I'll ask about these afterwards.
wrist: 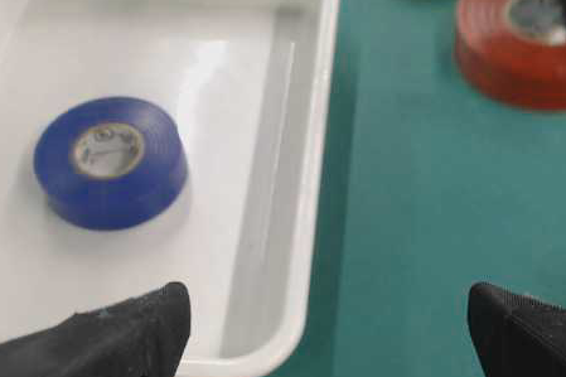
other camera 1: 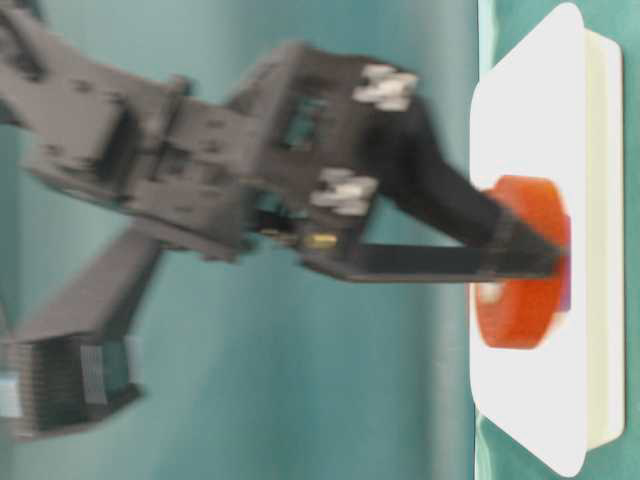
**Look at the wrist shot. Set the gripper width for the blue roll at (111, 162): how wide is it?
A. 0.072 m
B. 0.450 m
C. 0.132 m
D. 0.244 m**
A

